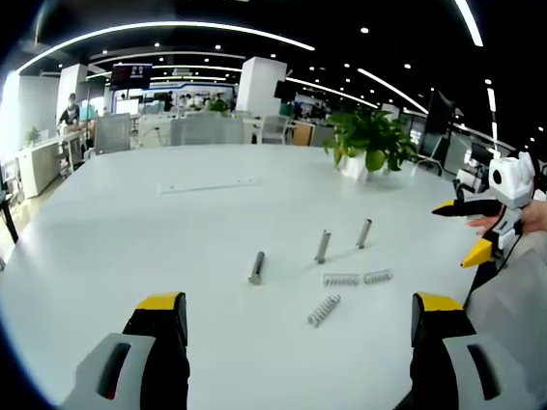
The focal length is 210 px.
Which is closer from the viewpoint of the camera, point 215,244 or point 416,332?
point 416,332

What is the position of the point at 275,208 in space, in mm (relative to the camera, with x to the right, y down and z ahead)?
(5, 9, 465)

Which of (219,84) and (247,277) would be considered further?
(219,84)

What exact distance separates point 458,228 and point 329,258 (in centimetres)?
54.0

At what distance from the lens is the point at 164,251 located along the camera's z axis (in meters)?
0.291

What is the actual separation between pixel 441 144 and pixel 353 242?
5.848 ft

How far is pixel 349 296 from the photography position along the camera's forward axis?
9.71 inches

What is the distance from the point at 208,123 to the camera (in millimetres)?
1064

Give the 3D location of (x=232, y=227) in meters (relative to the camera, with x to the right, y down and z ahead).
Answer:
(-0.077, 0.041, 0.378)

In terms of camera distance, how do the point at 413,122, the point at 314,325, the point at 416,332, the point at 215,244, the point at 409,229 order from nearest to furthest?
the point at 416,332 → the point at 314,325 → the point at 215,244 → the point at 409,229 → the point at 413,122

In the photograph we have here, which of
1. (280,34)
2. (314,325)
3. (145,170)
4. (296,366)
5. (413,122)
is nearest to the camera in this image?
(296,366)

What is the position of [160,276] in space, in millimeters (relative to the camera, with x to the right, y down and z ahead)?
(-160, 98, 243)

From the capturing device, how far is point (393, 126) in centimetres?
61.0

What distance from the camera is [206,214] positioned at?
40.8cm

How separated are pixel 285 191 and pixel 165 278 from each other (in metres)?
0.396

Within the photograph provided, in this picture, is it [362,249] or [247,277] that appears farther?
[362,249]

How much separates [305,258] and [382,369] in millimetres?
207

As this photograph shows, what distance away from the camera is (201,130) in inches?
41.59

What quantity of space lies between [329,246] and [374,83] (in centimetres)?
646.8

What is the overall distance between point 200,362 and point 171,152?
91.4 centimetres

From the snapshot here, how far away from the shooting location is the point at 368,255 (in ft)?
1.097

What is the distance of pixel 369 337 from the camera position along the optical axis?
0.185 metres

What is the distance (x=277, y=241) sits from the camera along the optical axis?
0.353 meters
